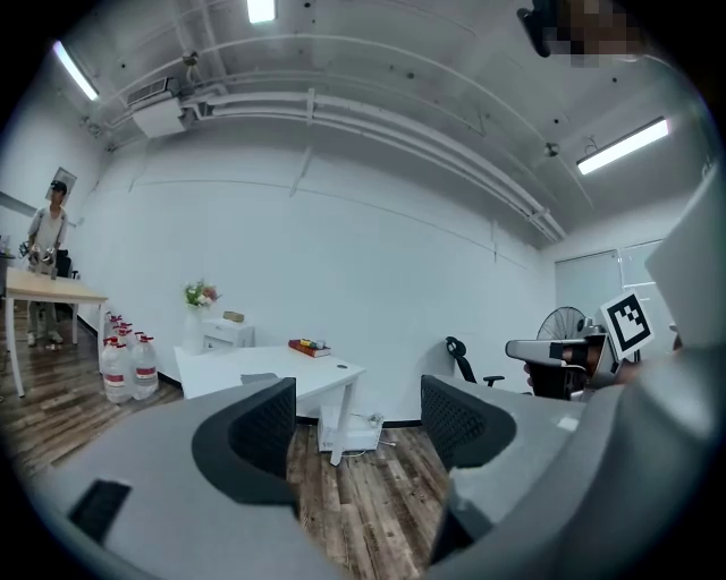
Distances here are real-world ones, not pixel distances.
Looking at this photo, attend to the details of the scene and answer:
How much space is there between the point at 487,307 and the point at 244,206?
113.91 inches

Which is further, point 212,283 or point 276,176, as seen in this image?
point 276,176

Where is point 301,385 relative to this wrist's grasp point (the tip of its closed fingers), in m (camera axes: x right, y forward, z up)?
(-0.266, 0.536, -0.343)

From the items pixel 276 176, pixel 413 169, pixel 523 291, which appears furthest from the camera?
pixel 523 291

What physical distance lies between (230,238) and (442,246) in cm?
214.5

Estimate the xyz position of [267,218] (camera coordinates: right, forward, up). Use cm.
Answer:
(-88.6, 140.5, 68.4)

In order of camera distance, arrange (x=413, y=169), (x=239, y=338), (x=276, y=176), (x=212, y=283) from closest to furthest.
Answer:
1. (x=239, y=338)
2. (x=212, y=283)
3. (x=276, y=176)
4. (x=413, y=169)

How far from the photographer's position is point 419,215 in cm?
174.4

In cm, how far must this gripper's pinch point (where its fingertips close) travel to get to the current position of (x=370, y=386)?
159.4

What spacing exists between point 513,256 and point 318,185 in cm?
280.1

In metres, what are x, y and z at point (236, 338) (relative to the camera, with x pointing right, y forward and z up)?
(-0.872, 1.012, -0.324)

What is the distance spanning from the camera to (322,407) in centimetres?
130.8

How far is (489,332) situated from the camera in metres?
1.82

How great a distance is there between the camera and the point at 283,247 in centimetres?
141.8

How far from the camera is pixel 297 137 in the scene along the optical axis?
154.8cm

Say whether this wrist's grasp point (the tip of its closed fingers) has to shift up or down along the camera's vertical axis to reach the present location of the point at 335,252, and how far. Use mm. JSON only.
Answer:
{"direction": "up", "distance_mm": 409}

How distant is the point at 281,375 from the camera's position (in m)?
0.69

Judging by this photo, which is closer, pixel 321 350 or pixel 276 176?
pixel 321 350

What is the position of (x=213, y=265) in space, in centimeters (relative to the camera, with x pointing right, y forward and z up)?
(-135.3, 126.8, 23.6)

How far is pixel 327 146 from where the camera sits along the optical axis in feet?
5.30

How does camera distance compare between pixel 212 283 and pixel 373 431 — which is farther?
pixel 212 283

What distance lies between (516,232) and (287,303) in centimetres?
340.6

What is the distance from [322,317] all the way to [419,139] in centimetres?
194.4

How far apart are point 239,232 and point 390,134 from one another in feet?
5.53

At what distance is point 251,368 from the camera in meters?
0.67

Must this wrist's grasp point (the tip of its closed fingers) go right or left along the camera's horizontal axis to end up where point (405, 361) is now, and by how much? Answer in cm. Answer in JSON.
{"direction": "right", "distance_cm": 40.2}

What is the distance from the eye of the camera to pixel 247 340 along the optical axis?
120.9cm
